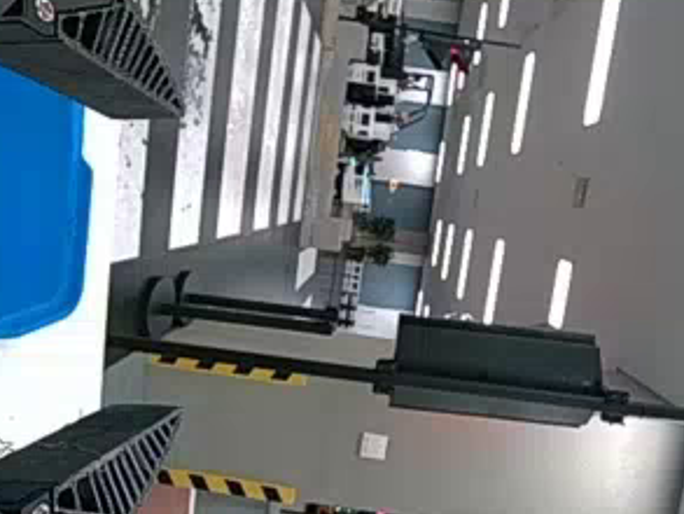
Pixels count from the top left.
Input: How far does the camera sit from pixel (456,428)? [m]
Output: 2.413 metres
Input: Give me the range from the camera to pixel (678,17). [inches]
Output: 120.6 inches
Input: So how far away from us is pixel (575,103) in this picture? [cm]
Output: 458.4 centimetres
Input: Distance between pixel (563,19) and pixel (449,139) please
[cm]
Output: 508.5 centimetres
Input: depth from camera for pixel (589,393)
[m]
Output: 1.652 metres
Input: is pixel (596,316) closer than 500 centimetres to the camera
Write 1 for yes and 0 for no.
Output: 1
